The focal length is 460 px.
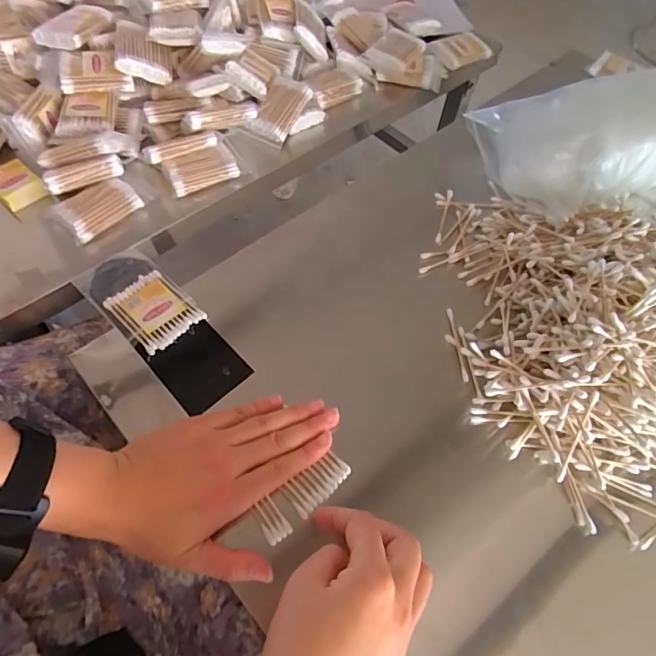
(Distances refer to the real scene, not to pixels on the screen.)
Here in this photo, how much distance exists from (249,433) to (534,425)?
8.49 inches

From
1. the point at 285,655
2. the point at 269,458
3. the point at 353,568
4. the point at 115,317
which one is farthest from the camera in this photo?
the point at 115,317

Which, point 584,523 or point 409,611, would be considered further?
point 584,523

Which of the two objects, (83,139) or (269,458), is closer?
(269,458)

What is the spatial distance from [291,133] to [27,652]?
1.780 ft

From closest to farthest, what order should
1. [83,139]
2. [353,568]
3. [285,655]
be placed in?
[285,655], [353,568], [83,139]

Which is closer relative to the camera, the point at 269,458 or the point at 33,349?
the point at 269,458

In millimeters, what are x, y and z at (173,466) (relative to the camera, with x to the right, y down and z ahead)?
(-102, 91, 305)

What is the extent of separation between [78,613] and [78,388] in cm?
18.4

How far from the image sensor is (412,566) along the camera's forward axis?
10.76 inches

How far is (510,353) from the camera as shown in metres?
0.37

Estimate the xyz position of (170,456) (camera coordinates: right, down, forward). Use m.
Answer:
(-0.106, 0.087, 0.312)

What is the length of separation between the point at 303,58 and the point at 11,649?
0.68 metres

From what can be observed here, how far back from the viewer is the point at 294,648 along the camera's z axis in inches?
8.77

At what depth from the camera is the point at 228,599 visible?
13.00 inches

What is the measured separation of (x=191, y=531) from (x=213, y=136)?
15.36 inches

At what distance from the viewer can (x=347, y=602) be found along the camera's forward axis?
0.23 m

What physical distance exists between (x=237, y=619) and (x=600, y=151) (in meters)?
0.51

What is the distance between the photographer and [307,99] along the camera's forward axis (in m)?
0.54

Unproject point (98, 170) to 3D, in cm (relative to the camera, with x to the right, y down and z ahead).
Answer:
(-23.3, -16.0, 46.8)

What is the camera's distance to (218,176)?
49.8cm

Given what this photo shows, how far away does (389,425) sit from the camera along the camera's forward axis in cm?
187.2

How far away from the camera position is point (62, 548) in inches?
14.53
